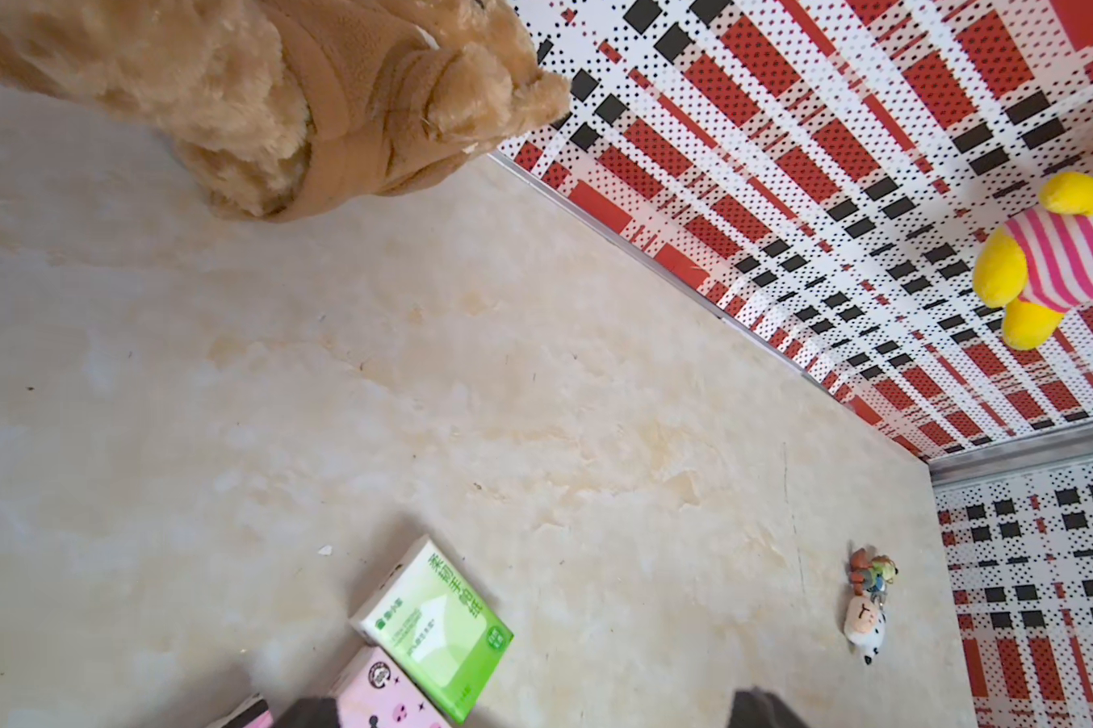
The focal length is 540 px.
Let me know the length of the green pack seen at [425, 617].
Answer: 3.0 inches.
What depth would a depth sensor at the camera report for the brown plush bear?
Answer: 9.6 inches.
